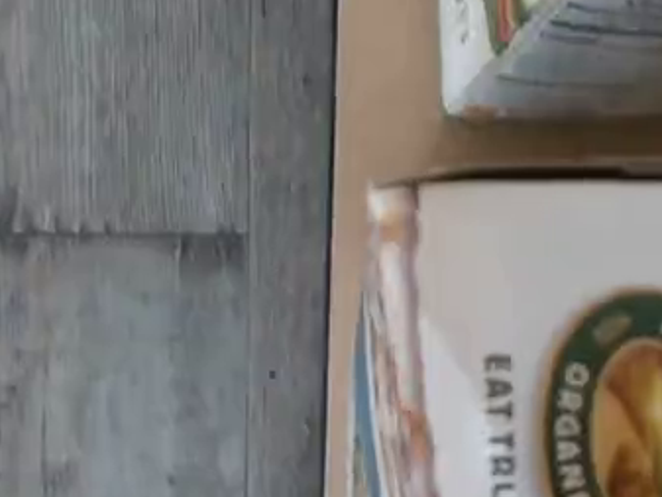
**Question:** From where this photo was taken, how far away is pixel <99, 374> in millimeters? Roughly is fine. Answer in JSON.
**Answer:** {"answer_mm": 397}

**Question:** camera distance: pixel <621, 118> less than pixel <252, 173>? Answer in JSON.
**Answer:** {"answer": true}

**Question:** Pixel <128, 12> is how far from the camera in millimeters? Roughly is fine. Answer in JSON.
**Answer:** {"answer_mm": 406}

